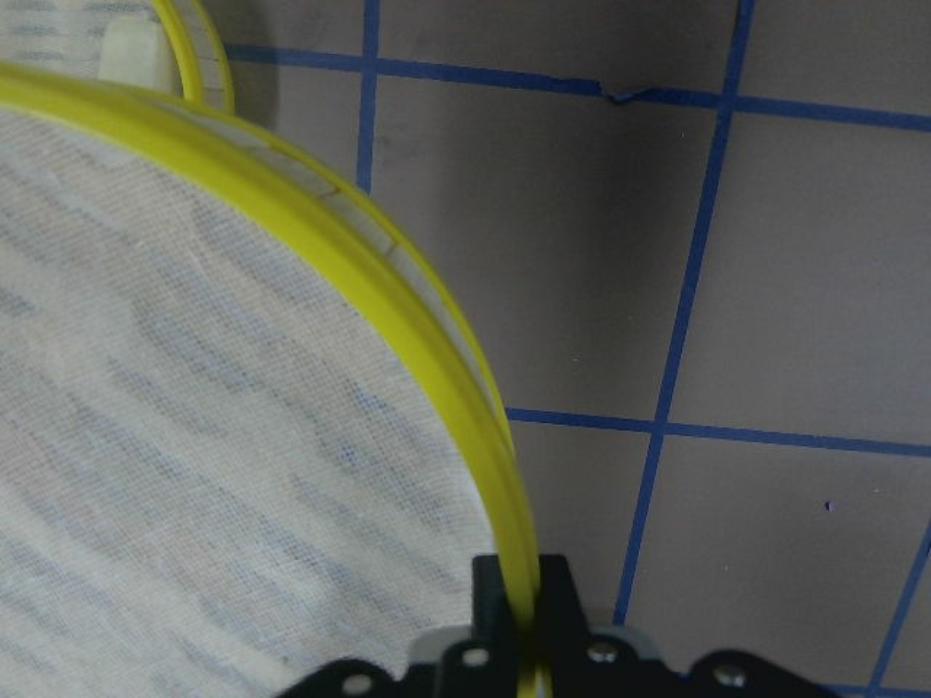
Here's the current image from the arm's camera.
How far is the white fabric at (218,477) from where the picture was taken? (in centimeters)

16.7 centimeters

